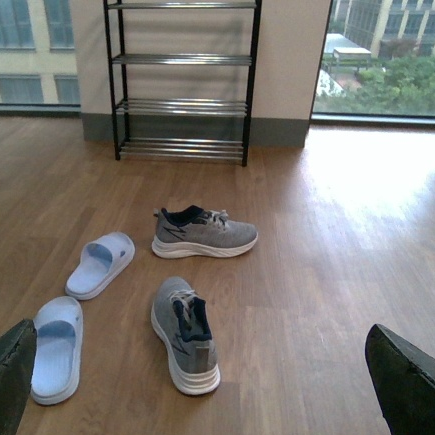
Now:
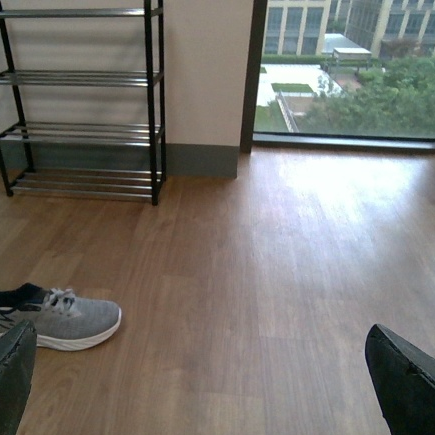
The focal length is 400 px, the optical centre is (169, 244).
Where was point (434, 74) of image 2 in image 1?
[434, 74]
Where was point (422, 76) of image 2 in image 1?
[422, 75]
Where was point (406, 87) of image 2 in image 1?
[407, 86]
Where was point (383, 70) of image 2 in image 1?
[383, 69]
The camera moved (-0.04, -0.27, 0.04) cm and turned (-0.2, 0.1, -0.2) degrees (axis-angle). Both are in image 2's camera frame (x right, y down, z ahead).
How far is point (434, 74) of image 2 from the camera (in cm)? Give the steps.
Match in image 1: (434, 74)
Lens distortion: small
Without the rotation = (434, 74) rotated by (0.2, -0.1, 0.2) degrees = (434, 73)
Disparity in y = 73 - 74 = -1 px, too small to triangulate
Estimated depth ~ 156.1 cm
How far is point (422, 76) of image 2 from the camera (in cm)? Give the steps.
Match in image 1: (422, 75)
Lens distortion: small
Without the rotation = (422, 75) rotated by (0.2, -0.1, 0.2) degrees = (422, 74)
Disparity in y = 74 - 76 = -2 px, too small to triangulate
Estimated depth ~ 157.1 cm
